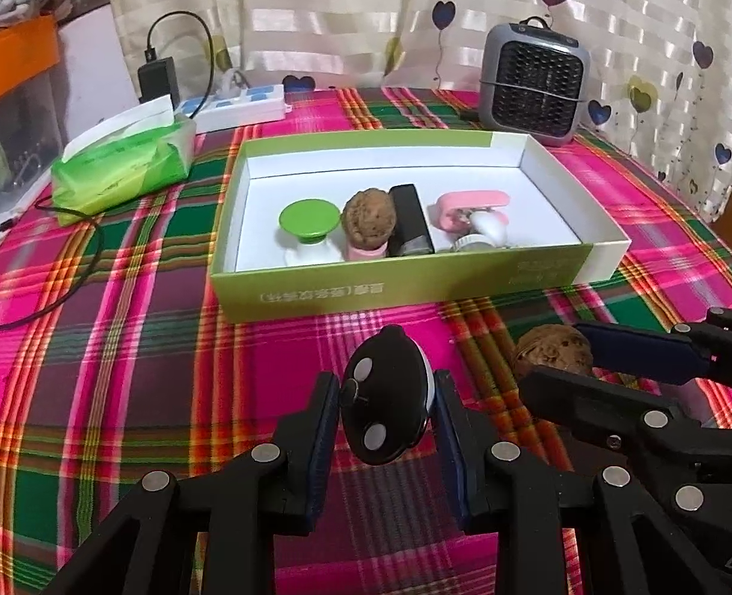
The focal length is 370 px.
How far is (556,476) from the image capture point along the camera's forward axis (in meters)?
0.068

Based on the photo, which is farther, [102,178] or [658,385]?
[102,178]

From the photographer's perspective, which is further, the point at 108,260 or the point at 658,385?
the point at 108,260

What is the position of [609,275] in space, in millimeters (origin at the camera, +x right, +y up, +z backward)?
(163, 14, -209)

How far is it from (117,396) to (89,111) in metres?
0.506

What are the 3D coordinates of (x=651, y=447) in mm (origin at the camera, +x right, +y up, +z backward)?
(69, -37, -65)

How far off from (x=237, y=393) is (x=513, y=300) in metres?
0.154

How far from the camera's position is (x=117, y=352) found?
0.167 m

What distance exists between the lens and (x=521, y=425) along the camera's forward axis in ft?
0.484

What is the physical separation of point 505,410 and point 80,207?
0.335m

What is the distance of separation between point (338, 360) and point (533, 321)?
0.352 feet

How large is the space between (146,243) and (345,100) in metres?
0.325

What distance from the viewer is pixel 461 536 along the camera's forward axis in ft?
0.382

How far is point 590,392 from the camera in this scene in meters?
0.091

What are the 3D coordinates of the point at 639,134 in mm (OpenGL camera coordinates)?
(545, 324, -538)

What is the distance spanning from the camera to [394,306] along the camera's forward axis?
0.191 metres

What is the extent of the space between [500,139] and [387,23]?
0.906ft

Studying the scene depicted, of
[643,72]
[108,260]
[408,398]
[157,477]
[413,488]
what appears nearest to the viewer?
[157,477]

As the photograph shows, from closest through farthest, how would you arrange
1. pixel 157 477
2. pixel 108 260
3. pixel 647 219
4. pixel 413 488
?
pixel 157 477
pixel 413 488
pixel 108 260
pixel 647 219

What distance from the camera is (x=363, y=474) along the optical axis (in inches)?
5.30

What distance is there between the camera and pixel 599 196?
291 millimetres

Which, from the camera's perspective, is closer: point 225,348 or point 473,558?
point 473,558

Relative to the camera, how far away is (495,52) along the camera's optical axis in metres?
0.305
